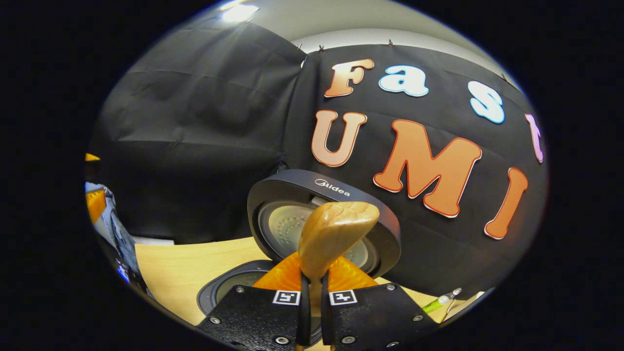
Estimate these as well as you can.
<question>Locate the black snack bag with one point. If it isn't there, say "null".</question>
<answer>null</answer>
<question>What's the distance from my viewpoint to the wooden spoon at [334, 236]? (Unit: metres) Reply in plain English. If it isn't there, say "null".</question>
<answer>From the viewpoint of this photo, the wooden spoon at [334, 236] is 0.075 metres away.</answer>
